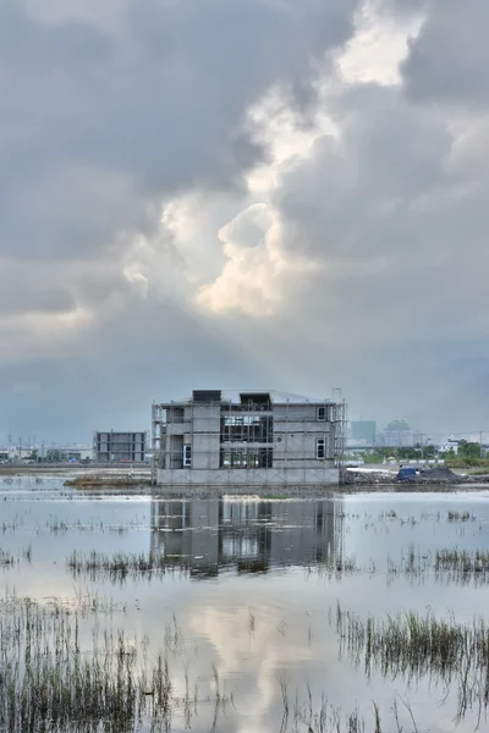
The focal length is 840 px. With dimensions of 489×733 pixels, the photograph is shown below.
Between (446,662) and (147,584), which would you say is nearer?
(446,662)

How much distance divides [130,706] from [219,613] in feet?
23.8

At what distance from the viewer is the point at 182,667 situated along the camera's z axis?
1588cm

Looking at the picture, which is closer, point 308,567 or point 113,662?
point 113,662

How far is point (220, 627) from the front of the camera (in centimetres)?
1905

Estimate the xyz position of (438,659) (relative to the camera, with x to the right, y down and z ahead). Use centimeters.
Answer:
(369, 557, 1592)

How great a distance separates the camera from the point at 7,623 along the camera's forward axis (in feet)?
62.0

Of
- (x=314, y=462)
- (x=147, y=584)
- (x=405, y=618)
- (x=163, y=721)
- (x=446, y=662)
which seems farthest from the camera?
(x=314, y=462)

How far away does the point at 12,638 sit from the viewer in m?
17.5

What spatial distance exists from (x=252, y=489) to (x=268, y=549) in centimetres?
4114

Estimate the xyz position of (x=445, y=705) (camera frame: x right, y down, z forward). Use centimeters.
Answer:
(333, 561, 1384)

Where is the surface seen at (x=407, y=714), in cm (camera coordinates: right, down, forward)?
(263, 560, 1348)

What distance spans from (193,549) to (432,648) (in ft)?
56.2

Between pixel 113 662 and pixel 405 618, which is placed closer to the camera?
pixel 113 662

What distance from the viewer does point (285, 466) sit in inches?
3147

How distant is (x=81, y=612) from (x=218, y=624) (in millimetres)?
3510

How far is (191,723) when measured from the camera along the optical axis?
42.8ft

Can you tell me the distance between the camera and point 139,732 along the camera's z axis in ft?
41.2

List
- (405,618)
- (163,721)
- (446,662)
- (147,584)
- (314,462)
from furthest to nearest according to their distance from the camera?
(314,462) > (147,584) > (405,618) > (446,662) > (163,721)

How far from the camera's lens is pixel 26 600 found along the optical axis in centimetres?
2159

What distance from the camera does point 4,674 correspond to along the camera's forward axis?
14.7 meters

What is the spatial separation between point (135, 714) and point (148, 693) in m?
0.94

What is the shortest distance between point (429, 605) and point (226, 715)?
353 inches
